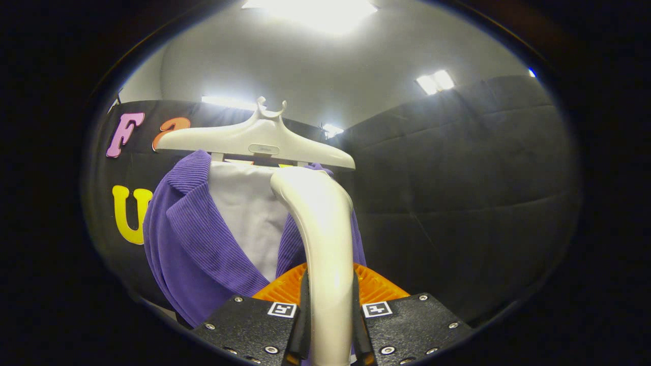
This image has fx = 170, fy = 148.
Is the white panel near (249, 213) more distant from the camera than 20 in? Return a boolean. false
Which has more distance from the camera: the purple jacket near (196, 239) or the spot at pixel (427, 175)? Between the spot at pixel (427, 175) and the purple jacket near (196, 239), the one lying at greater depth is the spot at pixel (427, 175).
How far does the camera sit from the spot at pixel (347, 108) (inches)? The camera is separated from the spot at pixel (347, 108) by 96.4 in.
